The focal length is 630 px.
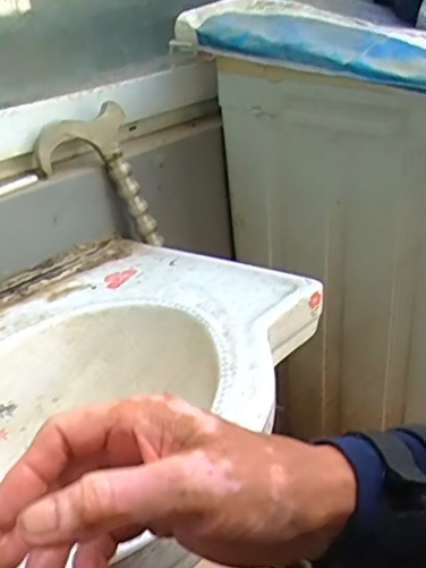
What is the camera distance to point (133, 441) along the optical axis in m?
0.291

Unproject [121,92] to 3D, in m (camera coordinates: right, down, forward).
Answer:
(-0.128, -0.268, 0.907)

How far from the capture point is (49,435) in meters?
0.297

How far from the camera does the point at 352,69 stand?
680 mm

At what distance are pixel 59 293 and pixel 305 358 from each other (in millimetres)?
507

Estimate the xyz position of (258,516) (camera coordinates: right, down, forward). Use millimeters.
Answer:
(20, 101, 269)

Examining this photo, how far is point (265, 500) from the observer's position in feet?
0.887

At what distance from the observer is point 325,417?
1.100 m

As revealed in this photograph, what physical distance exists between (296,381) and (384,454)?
845 mm

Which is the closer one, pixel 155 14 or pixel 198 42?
pixel 198 42

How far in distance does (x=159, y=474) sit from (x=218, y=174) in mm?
830

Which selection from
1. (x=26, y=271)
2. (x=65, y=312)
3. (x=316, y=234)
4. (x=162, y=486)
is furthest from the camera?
(x=316, y=234)

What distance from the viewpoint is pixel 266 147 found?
0.949m

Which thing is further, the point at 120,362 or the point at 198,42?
the point at 198,42

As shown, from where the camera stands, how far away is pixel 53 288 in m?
0.779

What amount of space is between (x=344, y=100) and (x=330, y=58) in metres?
0.108

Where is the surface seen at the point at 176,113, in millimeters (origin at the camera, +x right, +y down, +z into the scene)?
(-58, -269, 1024)

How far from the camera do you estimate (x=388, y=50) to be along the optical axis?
2.364 ft

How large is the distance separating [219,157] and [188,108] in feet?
0.291

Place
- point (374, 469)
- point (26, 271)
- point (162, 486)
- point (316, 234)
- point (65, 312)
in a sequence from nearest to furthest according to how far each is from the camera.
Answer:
point (162, 486), point (374, 469), point (65, 312), point (26, 271), point (316, 234)

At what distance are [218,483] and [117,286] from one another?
530mm

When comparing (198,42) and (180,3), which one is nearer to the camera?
(198,42)

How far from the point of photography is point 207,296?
27.47 inches
